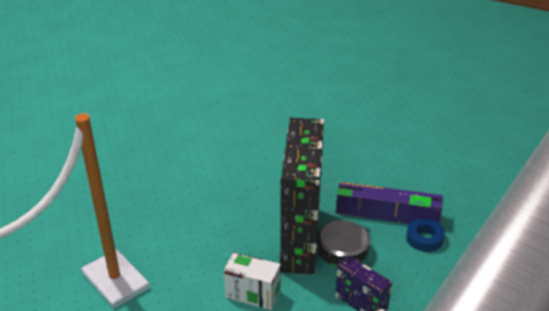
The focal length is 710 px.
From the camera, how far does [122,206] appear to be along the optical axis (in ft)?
4.171

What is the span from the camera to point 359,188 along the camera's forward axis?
4.068 feet

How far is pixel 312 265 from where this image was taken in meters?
1.124

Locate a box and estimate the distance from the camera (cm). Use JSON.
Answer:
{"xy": [252, 280], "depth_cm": 105.3}

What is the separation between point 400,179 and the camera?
1334 millimetres

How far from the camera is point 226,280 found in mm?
1074

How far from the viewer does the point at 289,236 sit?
1091mm

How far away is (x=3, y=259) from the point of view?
1.164 m

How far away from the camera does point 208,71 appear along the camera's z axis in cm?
165.6

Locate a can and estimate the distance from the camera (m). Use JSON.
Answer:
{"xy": [343, 242], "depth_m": 1.148}
